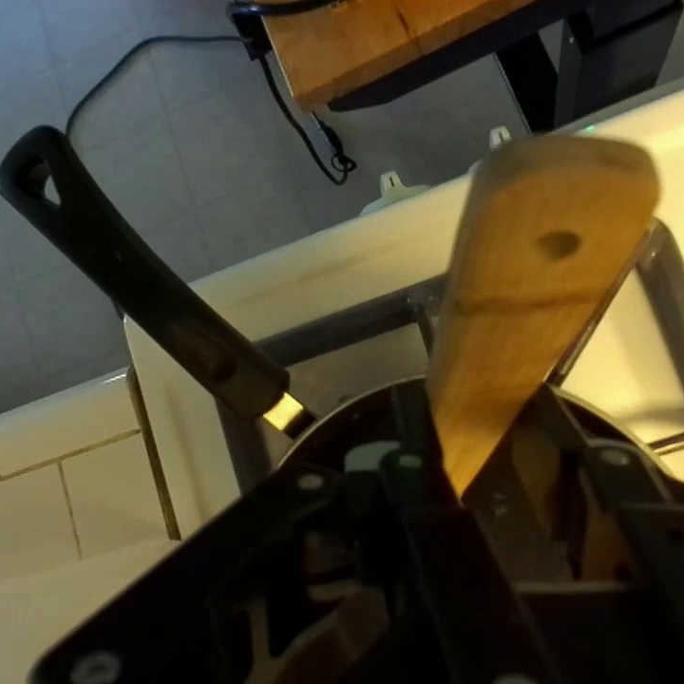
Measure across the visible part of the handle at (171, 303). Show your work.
Real span ≈ 15.2 cm
Edge pixels: (13, 145), (274, 406)
Span in the image = √((274 - 13)² + (406 - 145)²) = 369 px
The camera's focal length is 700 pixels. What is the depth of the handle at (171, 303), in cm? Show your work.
Depth = focal length · real span / span in the image = 700 · 15.2 / 369 = 28.8 cm
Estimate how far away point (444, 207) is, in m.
0.38
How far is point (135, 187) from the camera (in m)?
1.58
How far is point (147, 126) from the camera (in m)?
1.59
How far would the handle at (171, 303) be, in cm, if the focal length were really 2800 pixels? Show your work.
Depth = focal length · real span / span in the image = 2800 · 15.2 / 369 = 115.3 cm
